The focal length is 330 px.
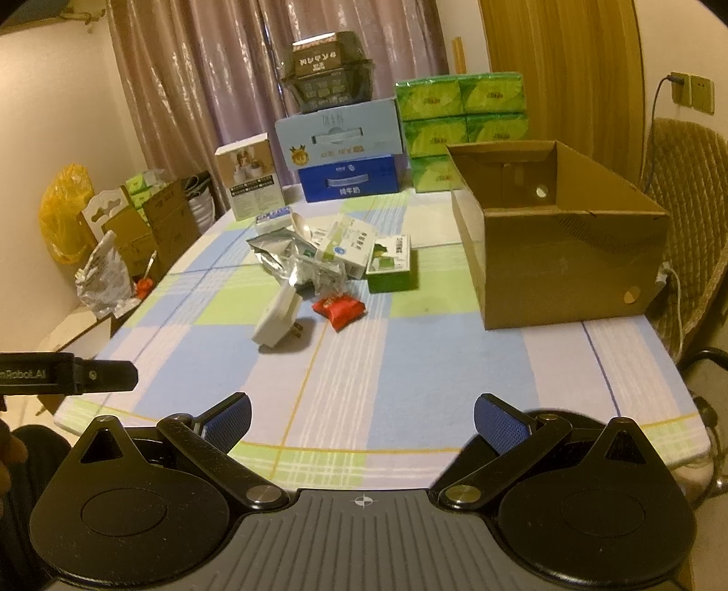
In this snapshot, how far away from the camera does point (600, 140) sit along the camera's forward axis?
0.72 m

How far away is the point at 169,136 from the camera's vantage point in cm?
163.9

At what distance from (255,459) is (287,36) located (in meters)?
1.82

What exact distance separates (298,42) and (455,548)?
32.48 inches

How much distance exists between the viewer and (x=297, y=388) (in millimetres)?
338

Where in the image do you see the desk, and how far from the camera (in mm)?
(408,386), 314 mm

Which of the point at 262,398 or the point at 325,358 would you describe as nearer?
the point at 262,398

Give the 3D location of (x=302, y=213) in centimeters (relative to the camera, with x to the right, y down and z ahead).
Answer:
(-13.7, -23.1, 75.1)

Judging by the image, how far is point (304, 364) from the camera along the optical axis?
36.4 cm

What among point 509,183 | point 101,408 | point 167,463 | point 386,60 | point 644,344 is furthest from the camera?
point 386,60

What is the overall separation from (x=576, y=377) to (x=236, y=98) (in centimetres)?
192.0

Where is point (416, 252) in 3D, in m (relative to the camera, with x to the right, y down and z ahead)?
(0.083, -0.094, 0.513)

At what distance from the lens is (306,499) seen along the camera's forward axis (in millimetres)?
56

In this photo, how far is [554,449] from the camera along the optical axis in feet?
0.23

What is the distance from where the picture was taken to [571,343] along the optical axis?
307 millimetres

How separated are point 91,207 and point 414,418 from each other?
1747 mm

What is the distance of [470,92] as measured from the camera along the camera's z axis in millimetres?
552

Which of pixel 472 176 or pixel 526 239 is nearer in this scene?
pixel 526 239

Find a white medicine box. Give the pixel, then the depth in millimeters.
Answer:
(348, 245), 496 millimeters
